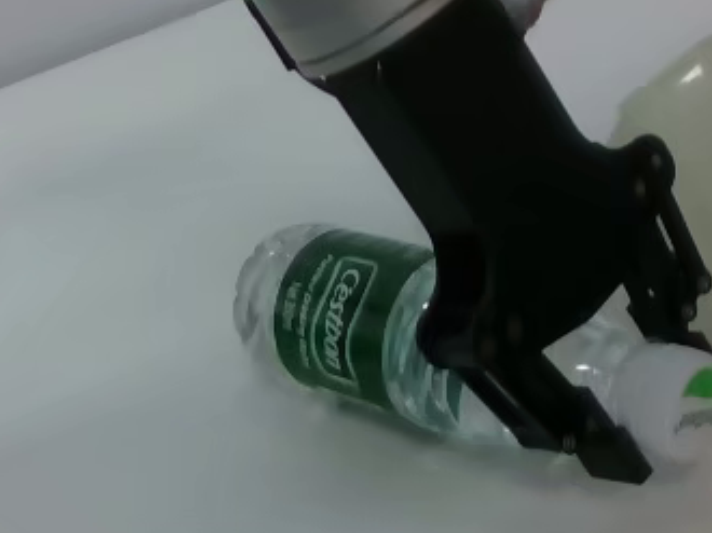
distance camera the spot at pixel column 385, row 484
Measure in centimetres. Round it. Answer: ~44 cm
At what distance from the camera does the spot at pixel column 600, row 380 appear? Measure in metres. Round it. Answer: ~0.40 m
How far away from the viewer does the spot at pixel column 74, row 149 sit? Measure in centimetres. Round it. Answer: ~74 cm
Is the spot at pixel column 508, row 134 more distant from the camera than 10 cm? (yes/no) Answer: Yes
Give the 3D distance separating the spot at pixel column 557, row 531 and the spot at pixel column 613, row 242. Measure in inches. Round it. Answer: ~4 in
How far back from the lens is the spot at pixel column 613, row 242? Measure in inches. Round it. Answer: ~14 in
